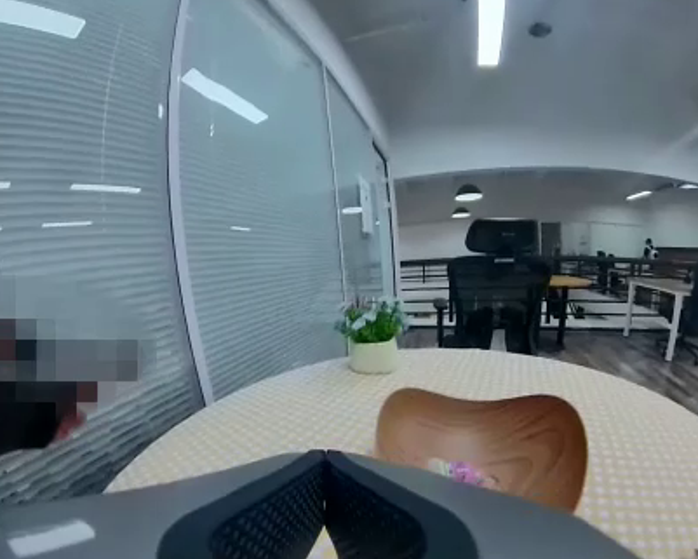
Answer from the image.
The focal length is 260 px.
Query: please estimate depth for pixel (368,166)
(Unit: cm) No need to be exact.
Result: Roughly 240cm from the viewpoint.
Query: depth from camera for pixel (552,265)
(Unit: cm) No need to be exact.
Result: It's 111cm away.
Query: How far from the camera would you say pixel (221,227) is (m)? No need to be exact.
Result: Approximately 0.75m.
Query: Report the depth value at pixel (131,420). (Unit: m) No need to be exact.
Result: Looks like 0.42m.
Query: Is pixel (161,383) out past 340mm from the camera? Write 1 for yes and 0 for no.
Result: 1
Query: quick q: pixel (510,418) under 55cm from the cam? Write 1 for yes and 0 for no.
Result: 1
